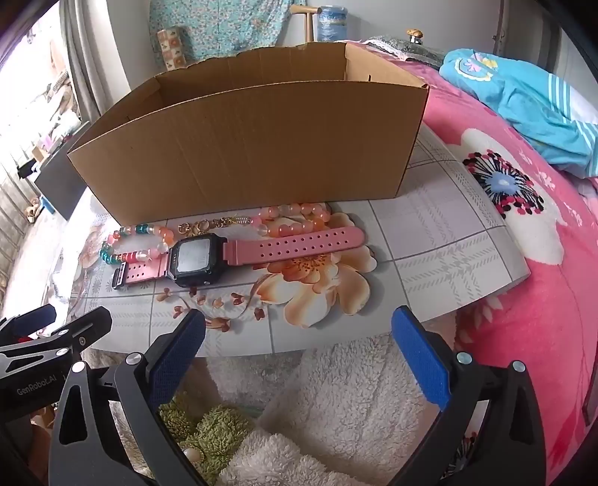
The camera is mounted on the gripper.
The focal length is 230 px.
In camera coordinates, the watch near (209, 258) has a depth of 6 in.
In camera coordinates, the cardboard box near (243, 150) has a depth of 6 in.
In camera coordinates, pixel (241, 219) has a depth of 8 in.
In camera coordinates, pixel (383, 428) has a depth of 5 in.
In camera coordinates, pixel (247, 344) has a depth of 6 in.
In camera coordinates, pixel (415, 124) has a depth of 5 in.
